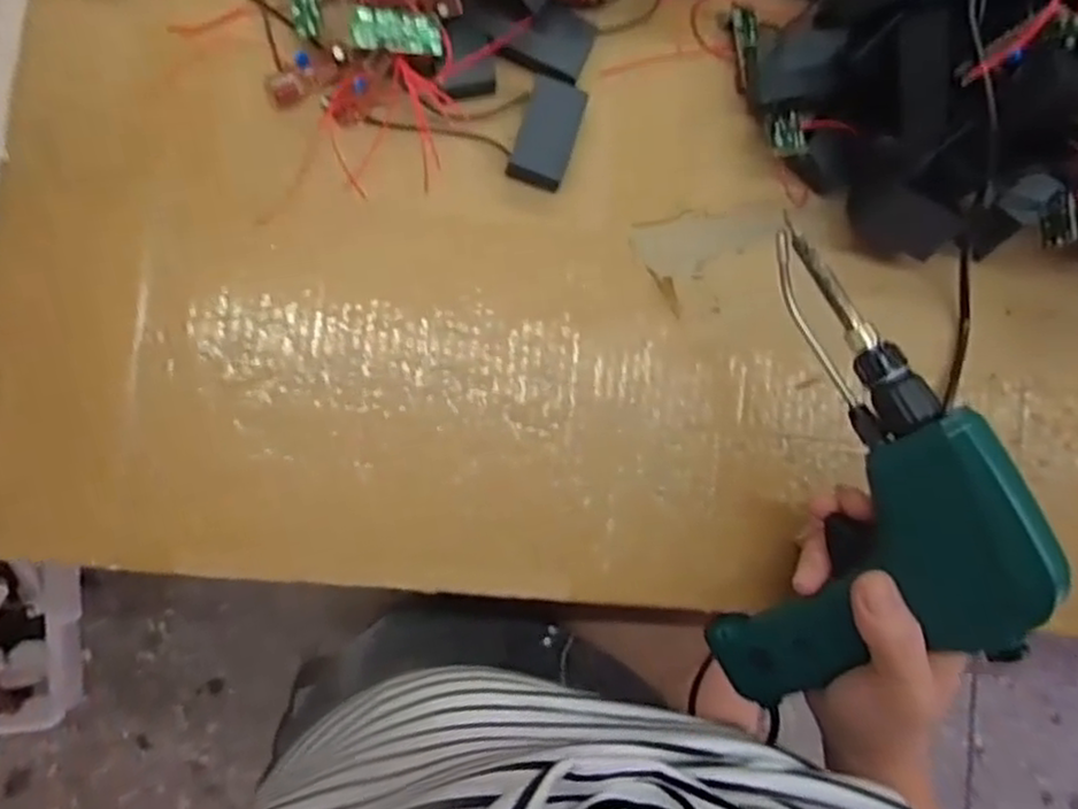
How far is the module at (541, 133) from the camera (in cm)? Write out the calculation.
Edge pixels: (565, 82), (530, 185)
Real size ≈ 5.2 cm
Apparent size = sqrt((565 - 530)^2 + (185 - 82)^2) = 109 px
Focal length ≈ 790 px
Depth = focal length * real size / apparent size = 790 * 5.2 / 109 = 37.7 cm
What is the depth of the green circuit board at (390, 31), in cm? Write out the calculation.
Edge pixels: (348, 26), (442, 37)
Real size ≈ 4.3 cm
Apparent size = sqrt((442 - 348)^2 + (37 - 26)^2) = 95 px
Depth = focal length * real size / apparent size = 790 * 4.3 / 95 = 35.8 cm
